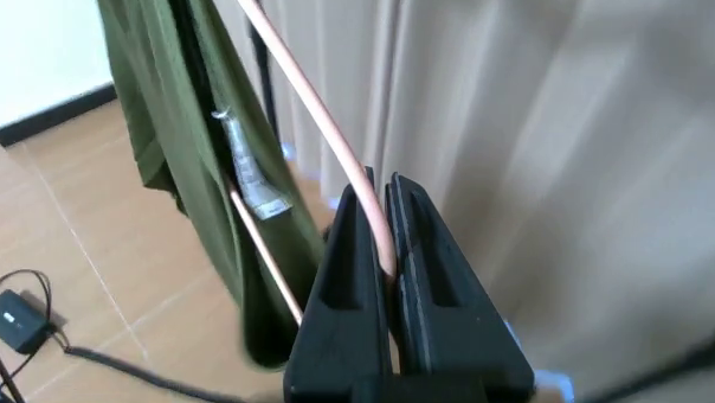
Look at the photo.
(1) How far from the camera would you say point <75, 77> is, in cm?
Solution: I'd estimate 162.7 cm.
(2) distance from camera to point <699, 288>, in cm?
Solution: I'd say 61.7 cm.
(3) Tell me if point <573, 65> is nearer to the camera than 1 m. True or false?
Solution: True.
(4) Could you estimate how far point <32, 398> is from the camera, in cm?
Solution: About 100.0 cm from the camera.
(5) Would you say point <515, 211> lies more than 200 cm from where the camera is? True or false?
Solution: False.
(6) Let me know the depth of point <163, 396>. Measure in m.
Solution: It's roughly 0.992 m from the lens.
